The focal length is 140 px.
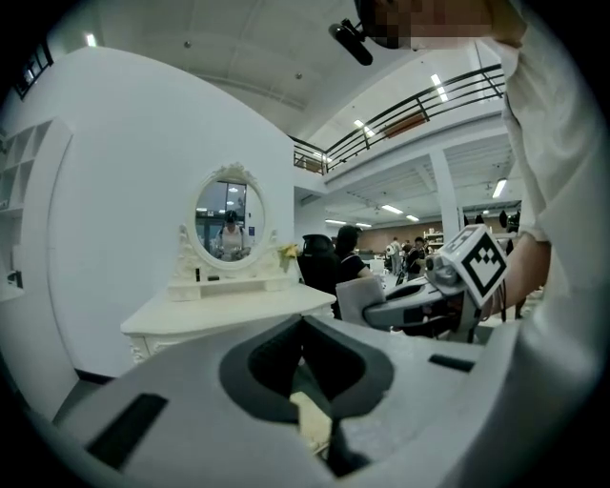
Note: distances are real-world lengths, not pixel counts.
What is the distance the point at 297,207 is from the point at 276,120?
2.252m

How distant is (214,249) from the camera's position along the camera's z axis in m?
0.815

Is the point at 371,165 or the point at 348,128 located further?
the point at 348,128

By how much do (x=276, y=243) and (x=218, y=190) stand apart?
1.782 feet

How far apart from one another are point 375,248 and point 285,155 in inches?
184.73

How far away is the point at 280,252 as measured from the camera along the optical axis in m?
1.031

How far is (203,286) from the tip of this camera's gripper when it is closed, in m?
0.809

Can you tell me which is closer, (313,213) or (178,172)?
(178,172)

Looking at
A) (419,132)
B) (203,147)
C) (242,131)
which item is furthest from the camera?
(419,132)

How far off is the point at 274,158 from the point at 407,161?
2.231m

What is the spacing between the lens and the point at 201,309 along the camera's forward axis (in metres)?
0.560

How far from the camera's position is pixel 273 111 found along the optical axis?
8.551 ft

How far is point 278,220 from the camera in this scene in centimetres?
103.9

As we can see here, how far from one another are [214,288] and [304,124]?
3803 millimetres

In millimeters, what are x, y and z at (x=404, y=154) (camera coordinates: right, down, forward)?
(1679, -1483, 1904)

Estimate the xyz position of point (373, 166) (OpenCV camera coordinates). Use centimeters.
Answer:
(132.1, -148.2, 242.8)

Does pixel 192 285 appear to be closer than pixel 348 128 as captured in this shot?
Yes

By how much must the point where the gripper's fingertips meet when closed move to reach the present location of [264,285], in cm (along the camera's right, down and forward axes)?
(-26.1, 21.6, 76.1)

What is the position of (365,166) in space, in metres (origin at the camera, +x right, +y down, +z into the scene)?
(1.222, -1.543, 2.561)

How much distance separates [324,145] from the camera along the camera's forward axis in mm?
3426

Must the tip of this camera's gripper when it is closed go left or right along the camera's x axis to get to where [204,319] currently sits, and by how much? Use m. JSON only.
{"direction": "left", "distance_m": 0.417}

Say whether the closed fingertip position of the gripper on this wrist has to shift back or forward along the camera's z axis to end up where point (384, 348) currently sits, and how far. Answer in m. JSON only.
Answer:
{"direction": "back", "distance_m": 0.053}

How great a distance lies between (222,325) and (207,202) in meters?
0.735

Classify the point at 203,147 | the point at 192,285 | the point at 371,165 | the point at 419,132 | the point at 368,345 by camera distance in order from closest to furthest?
the point at 368,345, the point at 192,285, the point at 203,147, the point at 419,132, the point at 371,165

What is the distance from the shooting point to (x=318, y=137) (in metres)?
3.201

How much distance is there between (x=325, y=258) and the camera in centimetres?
107.5

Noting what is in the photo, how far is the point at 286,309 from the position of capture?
2.065 feet
